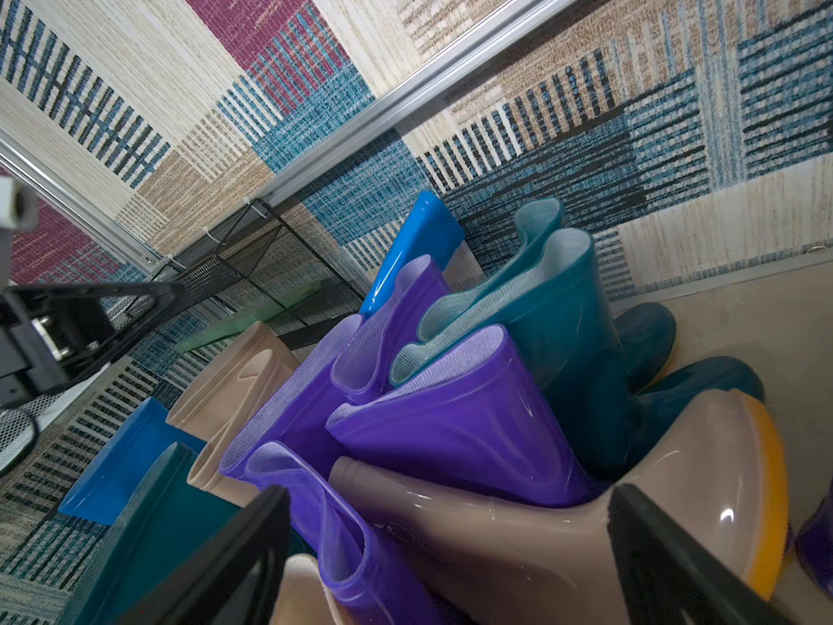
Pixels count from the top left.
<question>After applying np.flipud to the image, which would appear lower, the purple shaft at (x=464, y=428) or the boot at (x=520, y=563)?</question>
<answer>The purple shaft</answer>
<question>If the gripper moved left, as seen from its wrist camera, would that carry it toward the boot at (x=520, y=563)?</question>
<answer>No</answer>
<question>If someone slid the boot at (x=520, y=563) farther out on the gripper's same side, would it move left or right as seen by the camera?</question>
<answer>Right</answer>
